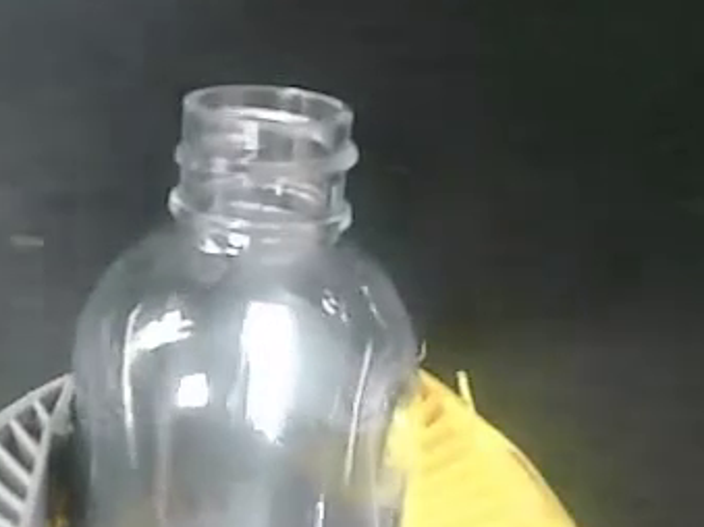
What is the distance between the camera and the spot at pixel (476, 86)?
11.8cm
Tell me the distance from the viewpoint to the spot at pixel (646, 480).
14.0cm
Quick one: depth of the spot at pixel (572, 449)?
13.8cm
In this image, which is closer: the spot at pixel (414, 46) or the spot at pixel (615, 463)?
The spot at pixel (414, 46)
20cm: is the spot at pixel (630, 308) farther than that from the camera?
No
